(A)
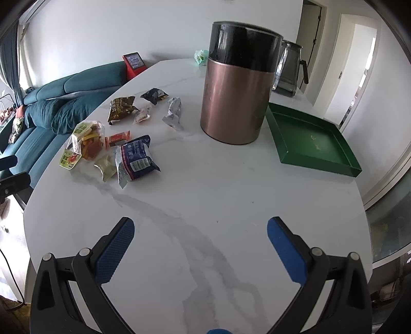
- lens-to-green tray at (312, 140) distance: 37.0 cm.
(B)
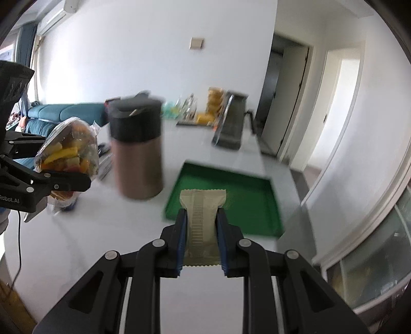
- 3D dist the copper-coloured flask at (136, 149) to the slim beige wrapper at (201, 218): 25.6 cm.
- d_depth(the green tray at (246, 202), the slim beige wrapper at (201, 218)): 33.4 cm.
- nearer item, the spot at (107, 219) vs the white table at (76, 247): The white table at (76, 247).
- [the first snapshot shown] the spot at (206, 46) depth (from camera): 78.8 cm.
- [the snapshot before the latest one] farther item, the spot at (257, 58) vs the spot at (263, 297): The spot at (257, 58).
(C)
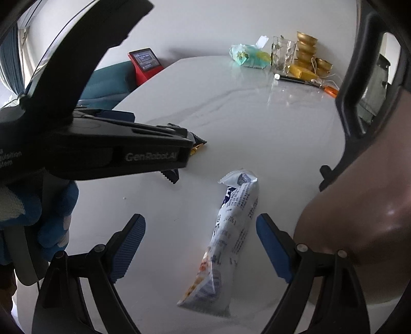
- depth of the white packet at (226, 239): 10.8 cm.
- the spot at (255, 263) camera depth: 12.3 cm.
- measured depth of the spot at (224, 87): 33.4 cm.
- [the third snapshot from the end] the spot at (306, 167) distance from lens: 30.7 cm.
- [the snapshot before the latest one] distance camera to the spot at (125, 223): 33.0 cm.
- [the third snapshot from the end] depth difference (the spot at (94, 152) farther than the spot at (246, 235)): 6.4 cm.
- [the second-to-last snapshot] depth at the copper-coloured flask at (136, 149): 31.1 cm.
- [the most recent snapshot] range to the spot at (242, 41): 53.6 cm.
